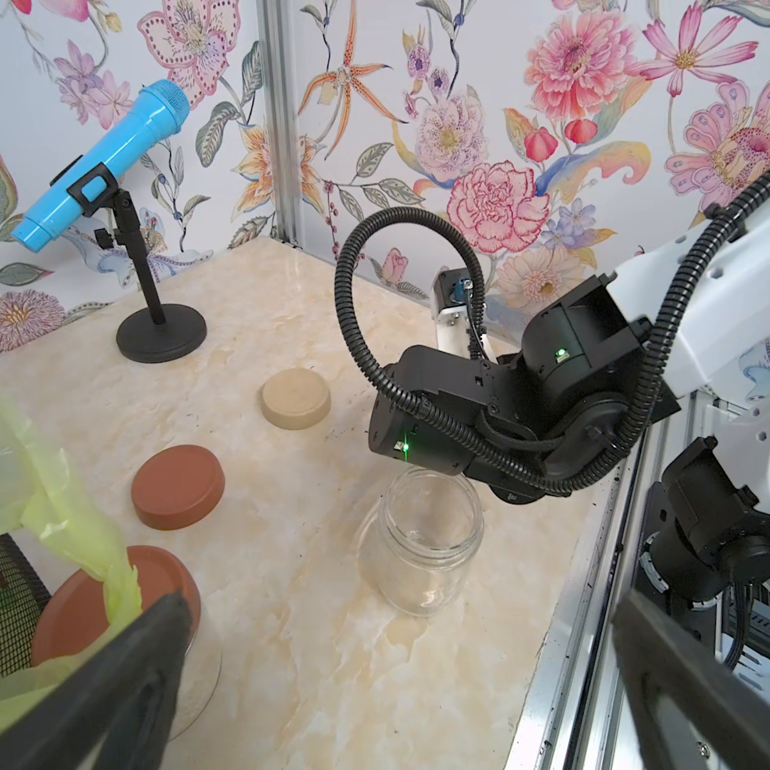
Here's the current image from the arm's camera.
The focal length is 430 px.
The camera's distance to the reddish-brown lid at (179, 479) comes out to 16.8 inches.
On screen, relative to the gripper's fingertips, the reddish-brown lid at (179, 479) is higher.
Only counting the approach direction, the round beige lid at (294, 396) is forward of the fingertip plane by 15.6 inches.
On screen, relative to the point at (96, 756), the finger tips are higher.
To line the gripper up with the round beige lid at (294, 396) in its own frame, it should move 5.1 inches to the left and 6.7 inches down.
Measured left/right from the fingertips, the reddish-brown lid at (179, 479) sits 8.7 inches to the left.
